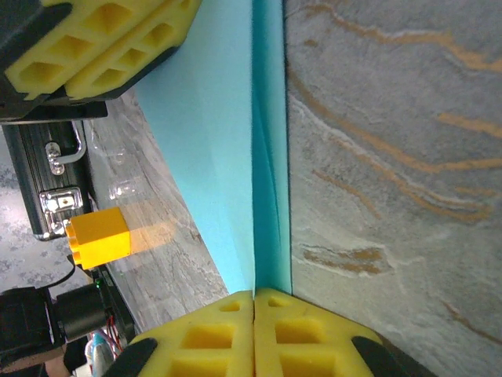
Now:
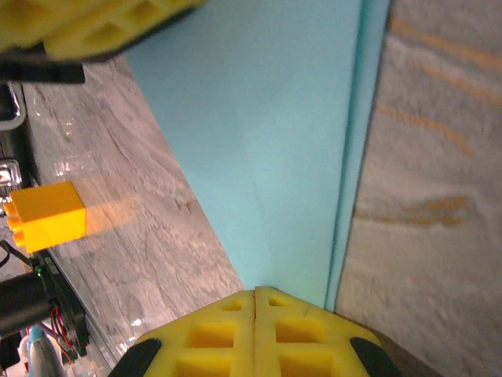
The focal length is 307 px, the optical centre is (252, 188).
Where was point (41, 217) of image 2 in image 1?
[94, 240]
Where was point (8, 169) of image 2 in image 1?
[72, 195]
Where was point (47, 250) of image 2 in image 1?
[104, 264]
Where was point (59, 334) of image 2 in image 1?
[113, 340]
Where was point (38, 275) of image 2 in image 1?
[97, 286]
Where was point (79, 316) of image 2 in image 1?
[129, 326]
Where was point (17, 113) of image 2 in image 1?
[79, 148]
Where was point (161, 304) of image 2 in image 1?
hidden
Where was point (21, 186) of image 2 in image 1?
[82, 209]
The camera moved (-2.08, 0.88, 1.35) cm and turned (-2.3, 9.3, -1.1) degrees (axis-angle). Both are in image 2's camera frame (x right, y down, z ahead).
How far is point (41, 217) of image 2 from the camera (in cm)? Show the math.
Same point in image 1: (94, 240)
Lens distortion: small
With the camera's turn undone = (94, 240) rotated by (2.3, -9.3, 1.1) degrees = (25, 228)
Shift in x = 25 − 41 = -16 px
Pixels from centre = 25 − 252 = -227 px
Depth = (focal length × move right − pixels from centre × move ahead) ÷ shift = (307 × (-2.08) − (-227) × 1.35) ÷ (-16) = (-638.56 − (-306.45)) ÷ (-16) = -332.11 ÷ (-16) = 20.8 cm
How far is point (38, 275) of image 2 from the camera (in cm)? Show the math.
Same point in image 1: (97, 286)
Lens distortion: small
With the camera's turn undone = (97, 286) rotated by (2.3, -9.3, 1.1) degrees = (29, 278)
Shift in x = 29 − 38 = -9 px, too small to triangulate
Estimated depth ≈ 37.1 cm
